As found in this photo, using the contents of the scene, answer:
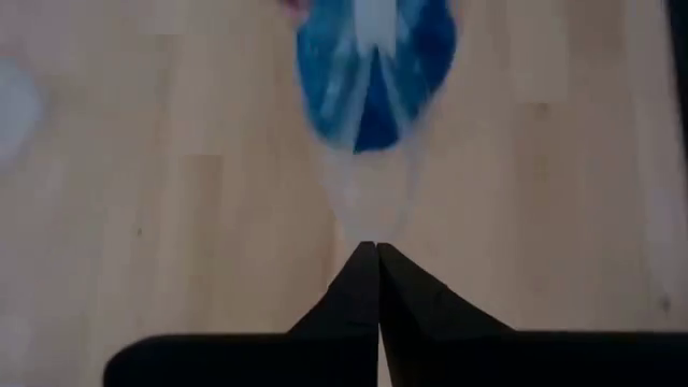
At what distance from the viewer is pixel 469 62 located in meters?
0.27

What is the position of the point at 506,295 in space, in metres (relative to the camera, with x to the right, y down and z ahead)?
(0.116, 0.072, 0.251)

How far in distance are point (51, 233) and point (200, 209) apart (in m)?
0.12

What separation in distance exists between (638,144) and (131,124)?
390 mm

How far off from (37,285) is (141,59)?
0.19 m

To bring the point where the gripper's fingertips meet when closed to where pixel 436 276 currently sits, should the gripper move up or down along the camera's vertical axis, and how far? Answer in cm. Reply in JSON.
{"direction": "down", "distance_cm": 4.0}

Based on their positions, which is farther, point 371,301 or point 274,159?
point 274,159

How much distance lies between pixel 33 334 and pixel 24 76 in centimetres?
19.7

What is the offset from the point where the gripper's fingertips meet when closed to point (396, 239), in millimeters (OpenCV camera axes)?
(27, 13, 148)

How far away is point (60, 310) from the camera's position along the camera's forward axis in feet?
0.84

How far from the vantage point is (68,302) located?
0.839 feet

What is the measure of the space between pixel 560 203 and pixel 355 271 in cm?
23.9

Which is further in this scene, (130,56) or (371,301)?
(130,56)

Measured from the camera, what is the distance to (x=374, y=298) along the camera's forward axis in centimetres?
7.0

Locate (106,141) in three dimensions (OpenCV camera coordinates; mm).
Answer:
(-188, -43, 271)

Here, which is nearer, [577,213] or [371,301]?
[371,301]

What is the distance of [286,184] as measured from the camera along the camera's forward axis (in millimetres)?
266

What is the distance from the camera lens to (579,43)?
0.869 feet

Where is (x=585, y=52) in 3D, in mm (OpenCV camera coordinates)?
(184, -111, 265)

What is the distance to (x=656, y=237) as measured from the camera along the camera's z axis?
0.833 feet

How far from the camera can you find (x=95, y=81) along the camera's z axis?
0.880ft

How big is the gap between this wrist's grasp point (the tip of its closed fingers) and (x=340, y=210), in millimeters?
154

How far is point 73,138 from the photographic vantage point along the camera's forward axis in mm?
271

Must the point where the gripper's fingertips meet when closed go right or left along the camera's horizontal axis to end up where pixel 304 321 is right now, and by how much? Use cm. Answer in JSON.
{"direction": "left", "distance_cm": 1.7}

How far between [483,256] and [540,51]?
0.536ft
